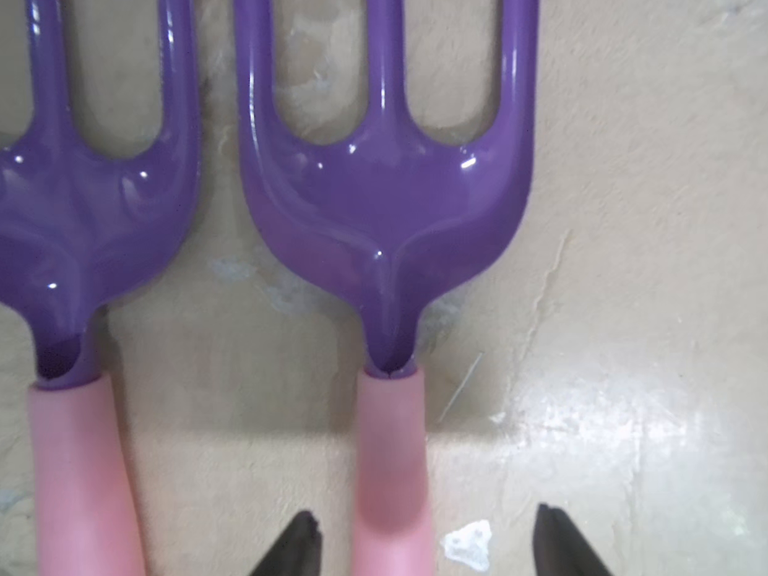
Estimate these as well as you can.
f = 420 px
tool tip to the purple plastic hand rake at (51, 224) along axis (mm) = 37
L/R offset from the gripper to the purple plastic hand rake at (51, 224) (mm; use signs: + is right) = -94
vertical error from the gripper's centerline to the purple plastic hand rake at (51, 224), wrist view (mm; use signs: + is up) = 57
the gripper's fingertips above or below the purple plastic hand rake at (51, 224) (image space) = below
